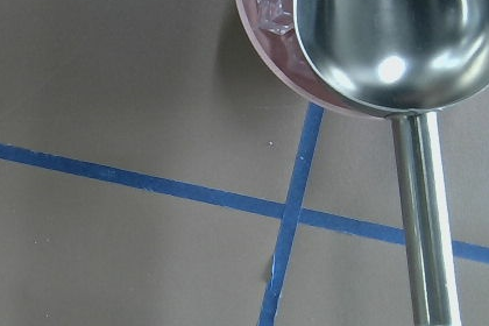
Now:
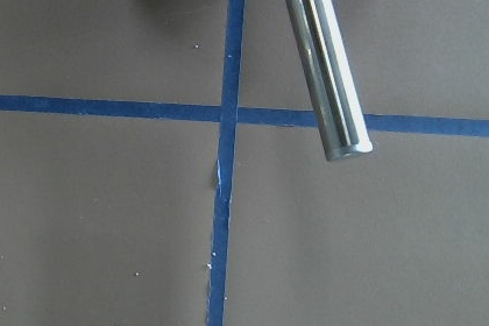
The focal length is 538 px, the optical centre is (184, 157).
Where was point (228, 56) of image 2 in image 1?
[300, 157]
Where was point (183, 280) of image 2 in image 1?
out of view
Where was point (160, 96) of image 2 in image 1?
[227, 184]
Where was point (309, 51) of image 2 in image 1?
[415, 227]
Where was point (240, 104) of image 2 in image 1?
[304, 205]
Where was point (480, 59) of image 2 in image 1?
out of view
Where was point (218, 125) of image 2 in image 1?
[279, 221]
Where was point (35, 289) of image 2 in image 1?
out of view
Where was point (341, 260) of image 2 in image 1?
out of view
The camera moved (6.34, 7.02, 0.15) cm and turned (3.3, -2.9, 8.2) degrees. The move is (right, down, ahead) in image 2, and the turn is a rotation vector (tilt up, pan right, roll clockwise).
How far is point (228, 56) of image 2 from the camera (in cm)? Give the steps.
In image 1: (300, 157)
Lens distortion: small
With the camera's turn undone = (300, 157) rotated by (-3.3, 2.9, -8.2) degrees = (330, 169)
Shift in y = 169 - 56 = 113 px
Pixels from centre = 169 - 157 = 12 px
Depth = (focal length · move down - pixels from centre · move ahead) / shift = (538 · 7.02 - 12 · 0.15) / 113 = (3776.76 - 1.8) / 113 = 3774.96 / 113 = 33.4 cm
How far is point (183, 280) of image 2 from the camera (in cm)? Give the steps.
In image 1: out of view, so can't triangulate
Depth ≈ 33.9 cm
